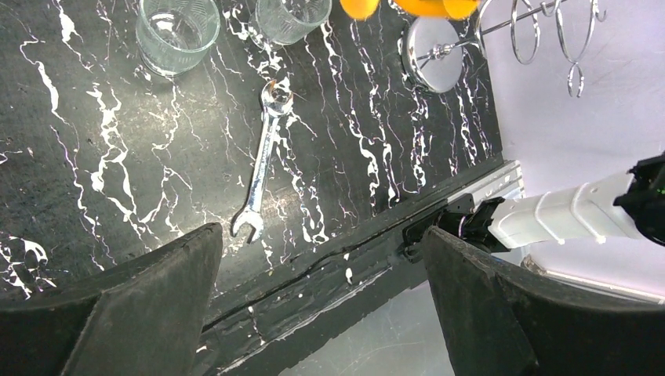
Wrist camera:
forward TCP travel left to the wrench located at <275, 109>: 30.5 centimeters
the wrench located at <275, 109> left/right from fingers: left by 6.8 centimeters
